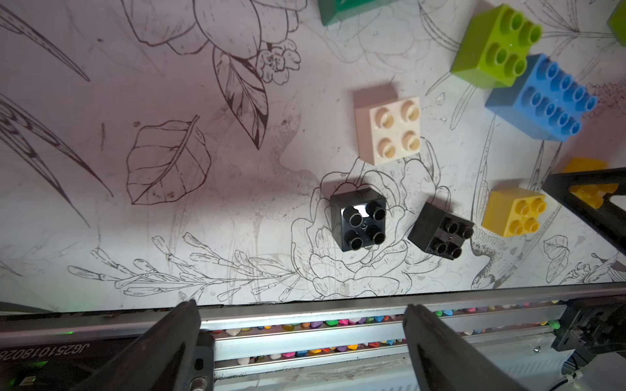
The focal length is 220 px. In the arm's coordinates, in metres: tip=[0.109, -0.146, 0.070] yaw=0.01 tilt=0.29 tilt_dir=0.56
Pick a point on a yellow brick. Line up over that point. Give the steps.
Yellow brick: at (516, 207)
Going straight down, the gripper lands at: (281, 238)
Offset right in the image ≈ 0.184 m
Offset up in the image ≈ 0.013 m
Image right, in the arm's axes = (cos(yaw), sin(yaw)) = (cos(0.01), sin(0.01)) = (1.000, 0.010)
Image up, in the arm's axes = (-sin(yaw), cos(yaw)) = (-0.010, 1.000)
Move = offset right × image right + offset up × image up = 0.184 × (1.000, 0.010) + 0.013 × (-0.010, 1.000) = (0.184, 0.015) m
New position = tip + move = (0.109, -0.146) + (0.184, 0.015) = (0.293, -0.131) m
Length of the move = √(0.184² + 0.015²) = 0.185 m
Lined up already (within 0.02 m)? 0.185 ≥ 0.02, so no
